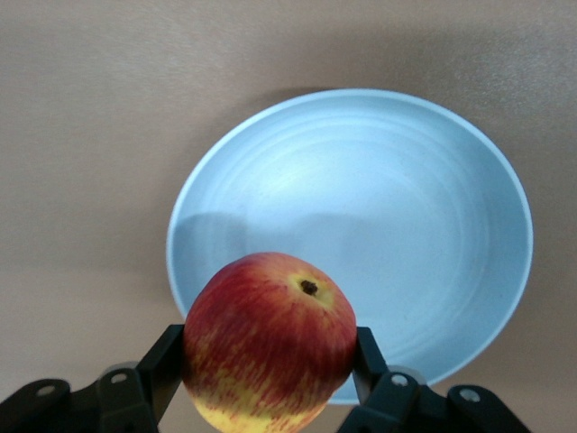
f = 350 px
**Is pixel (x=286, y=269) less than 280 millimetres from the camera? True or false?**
True

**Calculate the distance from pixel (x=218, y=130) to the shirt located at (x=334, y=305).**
Not in this picture

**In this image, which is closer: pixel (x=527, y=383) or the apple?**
The apple

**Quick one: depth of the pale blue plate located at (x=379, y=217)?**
199 millimetres

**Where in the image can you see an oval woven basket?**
Not in frame

